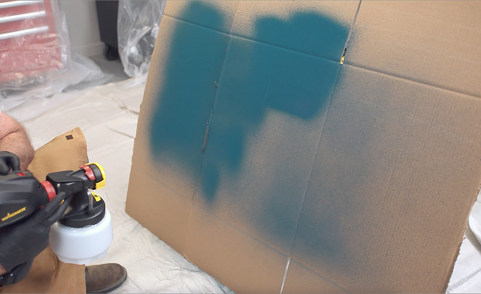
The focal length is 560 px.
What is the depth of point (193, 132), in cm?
163.4
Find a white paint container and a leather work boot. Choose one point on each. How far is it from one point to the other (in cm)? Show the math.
White paint container: at (81, 241), depth ≈ 118.6 cm
Leather work boot: at (104, 277), depth ≈ 165.1 cm
Gap across the image ≈ 19.6 cm
Depth gap = 165.1 - 118.6 = 46.5 cm
Distance = sqrt(gap across the image^2 + depth gap^2) = sqrt(19.6^2 + 46.5^2) = 50.5 cm
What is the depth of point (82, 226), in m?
1.187
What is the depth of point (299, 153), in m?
1.456
